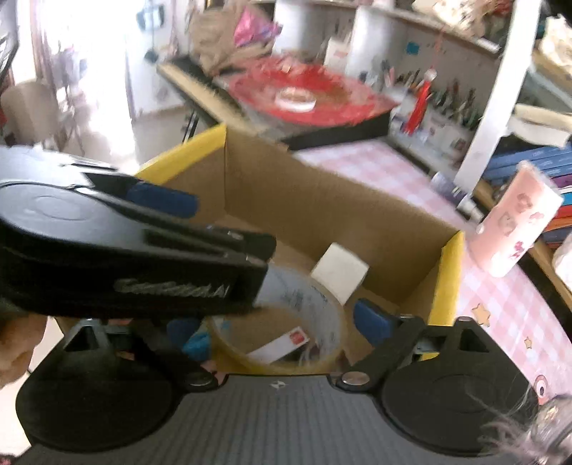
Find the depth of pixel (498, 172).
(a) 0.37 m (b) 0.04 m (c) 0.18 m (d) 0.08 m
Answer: a
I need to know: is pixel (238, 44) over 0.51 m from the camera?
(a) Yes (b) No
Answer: a
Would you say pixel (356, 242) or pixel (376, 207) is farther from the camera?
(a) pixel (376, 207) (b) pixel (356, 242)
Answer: b
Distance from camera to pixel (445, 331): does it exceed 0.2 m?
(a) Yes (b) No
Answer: b
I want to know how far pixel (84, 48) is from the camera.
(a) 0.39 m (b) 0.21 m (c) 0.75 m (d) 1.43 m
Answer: d
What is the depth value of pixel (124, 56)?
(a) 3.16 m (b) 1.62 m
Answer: b
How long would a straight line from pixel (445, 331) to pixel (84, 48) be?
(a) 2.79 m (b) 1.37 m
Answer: a
